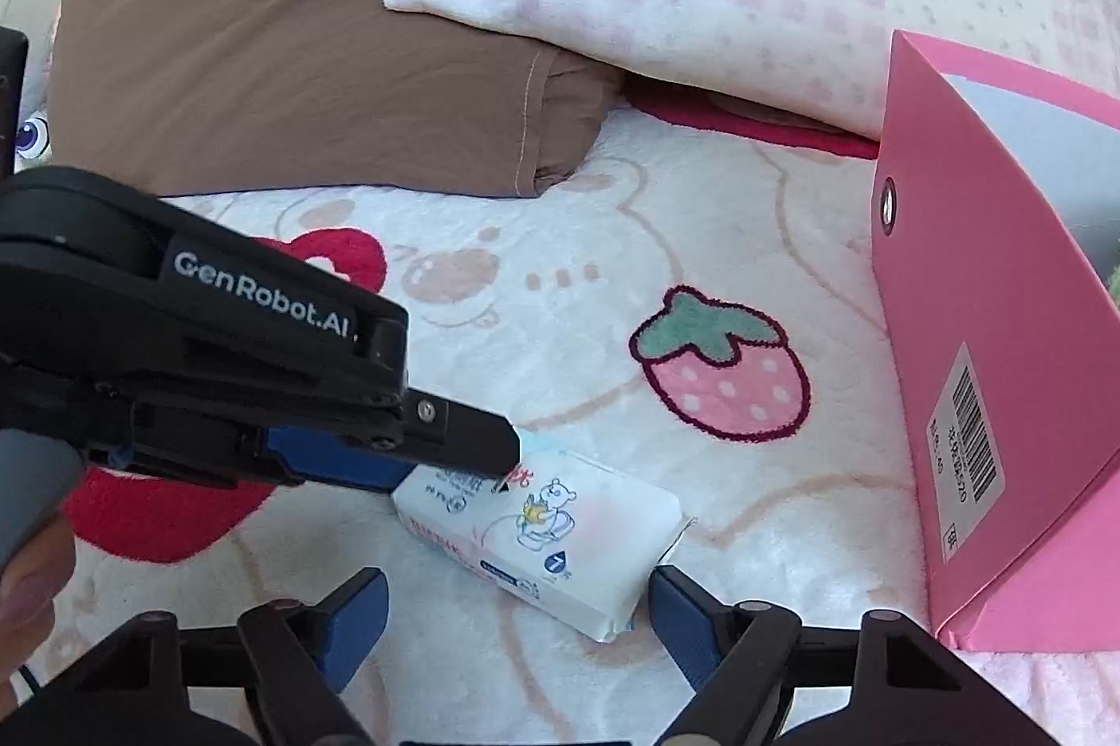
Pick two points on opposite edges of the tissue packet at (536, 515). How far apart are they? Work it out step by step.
Physical size: about 4.1 cm
Endpoints: (498, 584), (571, 453)
Size in pixels = sqrt((571 - 498)^2 + (584 - 453)^2) = 150 px
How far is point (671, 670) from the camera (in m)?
0.15
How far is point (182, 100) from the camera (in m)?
0.36
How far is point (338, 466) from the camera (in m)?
0.17
